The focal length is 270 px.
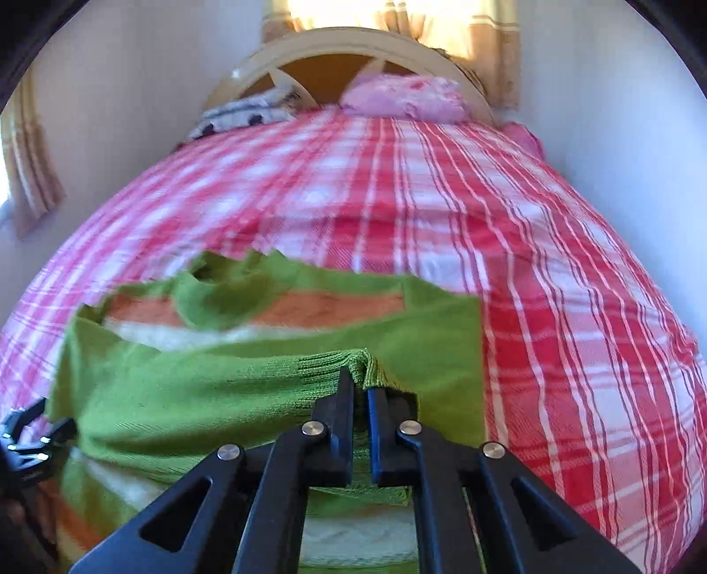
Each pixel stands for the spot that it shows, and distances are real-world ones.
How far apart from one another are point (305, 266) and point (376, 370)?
168 mm

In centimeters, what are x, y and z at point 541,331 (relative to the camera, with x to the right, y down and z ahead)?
(17.3, 2.6, 20.9)

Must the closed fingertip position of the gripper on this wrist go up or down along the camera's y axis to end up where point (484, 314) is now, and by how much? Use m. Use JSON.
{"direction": "up", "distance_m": 0.027}

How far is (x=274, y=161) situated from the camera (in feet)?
1.821

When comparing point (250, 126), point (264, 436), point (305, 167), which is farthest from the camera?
point (250, 126)

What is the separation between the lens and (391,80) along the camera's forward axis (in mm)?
968

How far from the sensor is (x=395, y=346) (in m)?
0.182

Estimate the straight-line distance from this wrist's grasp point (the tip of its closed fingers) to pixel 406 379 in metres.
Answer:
0.047

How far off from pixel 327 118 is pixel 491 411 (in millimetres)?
1178

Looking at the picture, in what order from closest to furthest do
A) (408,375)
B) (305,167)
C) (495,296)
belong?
(408,375)
(495,296)
(305,167)

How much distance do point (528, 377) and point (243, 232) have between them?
0.352 metres

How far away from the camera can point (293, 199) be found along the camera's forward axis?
395mm

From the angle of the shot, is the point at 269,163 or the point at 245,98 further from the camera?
the point at 245,98

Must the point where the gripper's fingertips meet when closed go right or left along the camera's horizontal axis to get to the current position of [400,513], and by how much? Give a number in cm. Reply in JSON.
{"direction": "right", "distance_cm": 2.2}

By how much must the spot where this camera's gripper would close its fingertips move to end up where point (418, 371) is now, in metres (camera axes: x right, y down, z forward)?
(0.039, 0.007, 0.038)

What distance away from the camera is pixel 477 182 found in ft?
1.421

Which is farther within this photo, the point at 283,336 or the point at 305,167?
the point at 305,167

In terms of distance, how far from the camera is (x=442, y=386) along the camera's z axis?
0.157m

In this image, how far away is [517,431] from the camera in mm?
149

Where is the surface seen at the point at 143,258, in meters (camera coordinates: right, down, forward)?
(-0.328, -0.070, 0.321)

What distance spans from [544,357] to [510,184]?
40.2 centimetres

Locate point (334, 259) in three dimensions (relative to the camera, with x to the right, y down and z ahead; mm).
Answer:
(-22, -46, 283)

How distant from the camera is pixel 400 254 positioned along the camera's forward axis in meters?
0.284

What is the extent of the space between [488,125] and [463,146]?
91.1cm

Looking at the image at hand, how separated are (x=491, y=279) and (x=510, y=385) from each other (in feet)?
0.372

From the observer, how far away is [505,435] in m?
0.148

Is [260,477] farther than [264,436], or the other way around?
[264,436]
